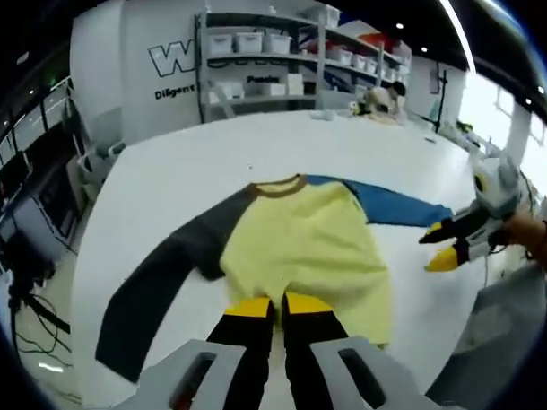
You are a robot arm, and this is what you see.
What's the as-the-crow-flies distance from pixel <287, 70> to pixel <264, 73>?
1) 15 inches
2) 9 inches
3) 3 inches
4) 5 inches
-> 1)
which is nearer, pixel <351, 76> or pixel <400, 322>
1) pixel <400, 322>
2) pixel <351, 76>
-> 1)
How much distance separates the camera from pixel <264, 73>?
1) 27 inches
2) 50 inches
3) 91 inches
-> 3)
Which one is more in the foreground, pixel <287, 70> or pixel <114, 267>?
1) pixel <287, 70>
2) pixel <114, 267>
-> 2)
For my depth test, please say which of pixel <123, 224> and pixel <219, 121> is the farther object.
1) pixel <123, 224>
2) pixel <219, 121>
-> 2)
